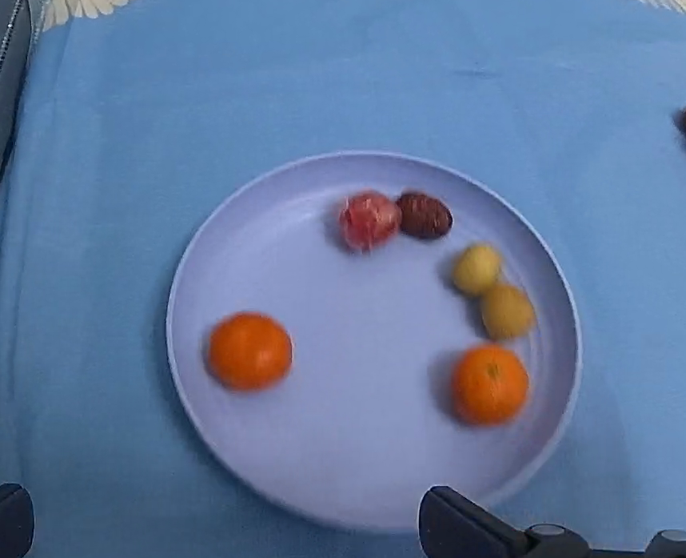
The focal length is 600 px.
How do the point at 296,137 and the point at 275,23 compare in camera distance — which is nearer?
the point at 296,137

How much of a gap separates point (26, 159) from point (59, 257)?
0.271ft

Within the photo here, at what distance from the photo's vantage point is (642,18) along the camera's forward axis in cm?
47.0

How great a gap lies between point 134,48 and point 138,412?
29.0 centimetres

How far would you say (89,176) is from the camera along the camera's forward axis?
13.46 inches

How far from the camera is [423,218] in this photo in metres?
0.32

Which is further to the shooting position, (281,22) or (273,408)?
(281,22)

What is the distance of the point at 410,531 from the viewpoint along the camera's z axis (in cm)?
22.8

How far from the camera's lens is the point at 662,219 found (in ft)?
1.16

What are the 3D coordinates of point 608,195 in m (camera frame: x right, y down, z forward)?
(0.175, -0.057, 0.359)

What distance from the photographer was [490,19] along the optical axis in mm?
445

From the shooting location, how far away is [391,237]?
31.5 cm

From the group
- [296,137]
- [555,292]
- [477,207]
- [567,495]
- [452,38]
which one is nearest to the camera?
[567,495]

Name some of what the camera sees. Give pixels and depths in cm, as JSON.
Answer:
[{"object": "dark red date", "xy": [423, 214], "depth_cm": 31.6}, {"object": "pale purple plate", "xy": [375, 485], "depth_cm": 25.5}, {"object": "red wrapped fruit", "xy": [367, 221], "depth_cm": 30.5}]

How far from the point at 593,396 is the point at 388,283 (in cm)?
12.4

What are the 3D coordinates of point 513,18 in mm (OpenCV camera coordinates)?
(148, -216, 448)

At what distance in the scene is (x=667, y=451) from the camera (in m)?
0.27

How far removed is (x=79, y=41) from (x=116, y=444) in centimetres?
33.0
